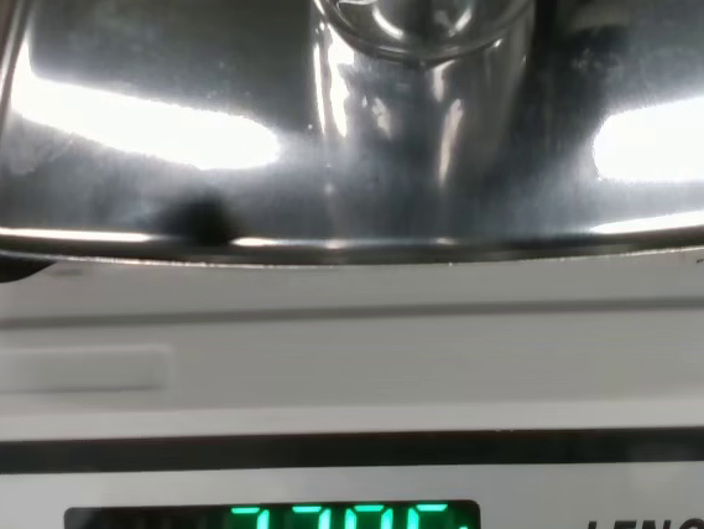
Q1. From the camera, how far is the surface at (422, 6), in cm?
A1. 15.8

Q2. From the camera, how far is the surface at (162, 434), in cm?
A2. 14.0

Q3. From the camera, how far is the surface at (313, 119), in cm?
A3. 15.0

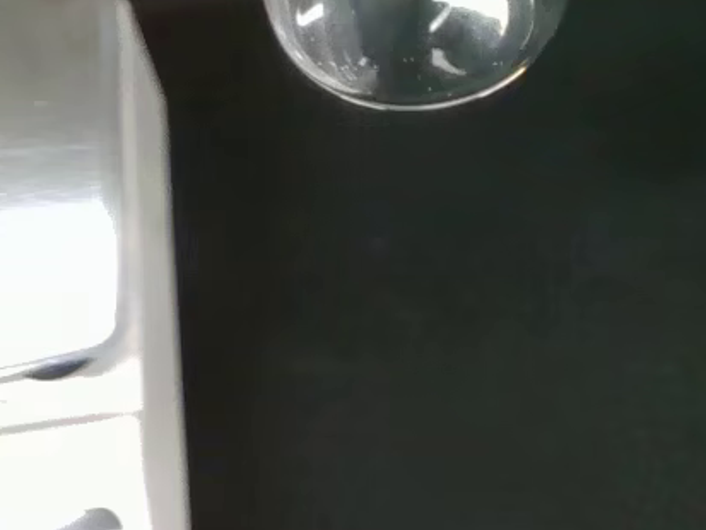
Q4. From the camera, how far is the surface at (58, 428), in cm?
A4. 25.3

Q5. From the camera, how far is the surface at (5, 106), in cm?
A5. 29.5

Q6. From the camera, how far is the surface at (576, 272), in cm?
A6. 34.3

